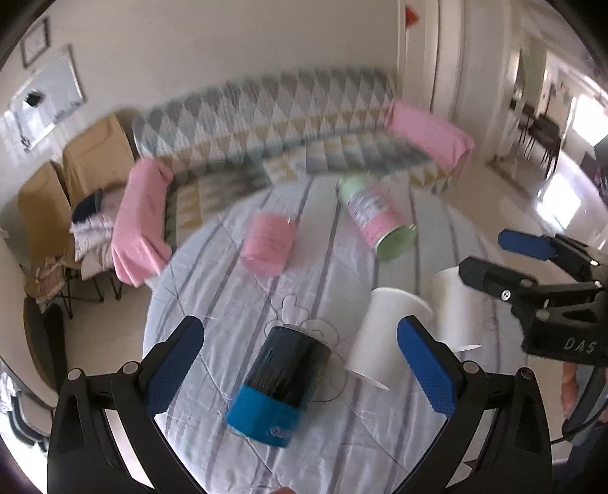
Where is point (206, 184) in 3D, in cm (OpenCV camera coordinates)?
(-45.1, -32.5, 106.1)

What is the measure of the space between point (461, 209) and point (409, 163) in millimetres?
733

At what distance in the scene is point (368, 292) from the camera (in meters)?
0.280

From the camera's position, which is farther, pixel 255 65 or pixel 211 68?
pixel 255 65

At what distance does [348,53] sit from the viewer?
109.4cm

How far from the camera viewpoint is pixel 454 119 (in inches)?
71.50

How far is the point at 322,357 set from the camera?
19.6cm

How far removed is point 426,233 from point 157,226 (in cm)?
85.6

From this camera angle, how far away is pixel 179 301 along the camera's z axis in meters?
0.287

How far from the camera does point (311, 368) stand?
0.186 metres

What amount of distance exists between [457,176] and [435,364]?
143.2 cm

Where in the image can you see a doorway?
(531,95)

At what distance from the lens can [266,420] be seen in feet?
0.498

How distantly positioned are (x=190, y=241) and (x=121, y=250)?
0.485 metres

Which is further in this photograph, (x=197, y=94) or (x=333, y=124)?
(x=333, y=124)

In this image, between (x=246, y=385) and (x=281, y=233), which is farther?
(x=281, y=233)

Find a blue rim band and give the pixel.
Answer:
(265, 414)

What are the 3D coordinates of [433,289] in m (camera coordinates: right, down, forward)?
(0.156, 0.046, 0.238)

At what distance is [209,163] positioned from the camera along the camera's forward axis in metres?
1.088

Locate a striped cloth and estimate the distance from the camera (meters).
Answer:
(213,288), 0.299 meters
